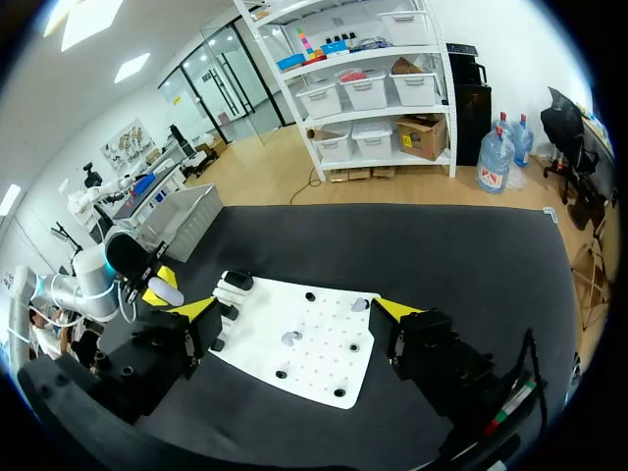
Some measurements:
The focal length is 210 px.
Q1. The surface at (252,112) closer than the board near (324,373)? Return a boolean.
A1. false

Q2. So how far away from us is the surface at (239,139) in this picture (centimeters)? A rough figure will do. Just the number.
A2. 388

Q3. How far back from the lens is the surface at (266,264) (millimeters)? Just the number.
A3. 379

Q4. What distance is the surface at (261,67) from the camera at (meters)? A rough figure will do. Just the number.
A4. 2.61

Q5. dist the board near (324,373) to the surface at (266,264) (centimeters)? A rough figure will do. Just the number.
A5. 22

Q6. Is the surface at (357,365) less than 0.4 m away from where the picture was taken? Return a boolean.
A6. true

